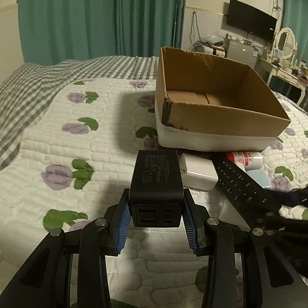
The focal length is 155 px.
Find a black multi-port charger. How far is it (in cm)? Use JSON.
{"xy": [157, 180], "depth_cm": 11.0}
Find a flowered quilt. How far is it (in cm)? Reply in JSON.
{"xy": [61, 158], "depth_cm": 18.6}
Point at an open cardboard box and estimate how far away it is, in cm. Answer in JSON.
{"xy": [212, 117], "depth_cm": 17.5}
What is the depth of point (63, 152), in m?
0.192
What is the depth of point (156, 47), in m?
1.800
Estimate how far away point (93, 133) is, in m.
0.238
